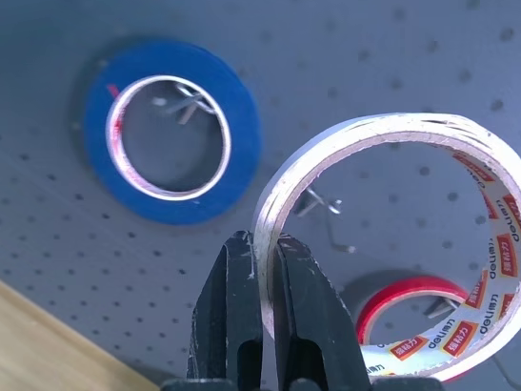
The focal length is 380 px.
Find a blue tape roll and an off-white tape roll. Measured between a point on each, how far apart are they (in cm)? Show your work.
Blue tape roll: pixel (180, 59), depth ≈ 22.2 cm
Off-white tape roll: pixel (497, 309), depth ≈ 12.7 cm
Difference across the image ≈ 17.4 cm
Depth difference = 22.2 − 12.7 = 9.5 cm
Total distance = √(difference across the image² + depth difference²) = √(17.4² + 9.5²) = 19.8 cm
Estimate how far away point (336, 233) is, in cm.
26.2
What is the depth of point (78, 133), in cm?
26.9
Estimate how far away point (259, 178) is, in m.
0.253
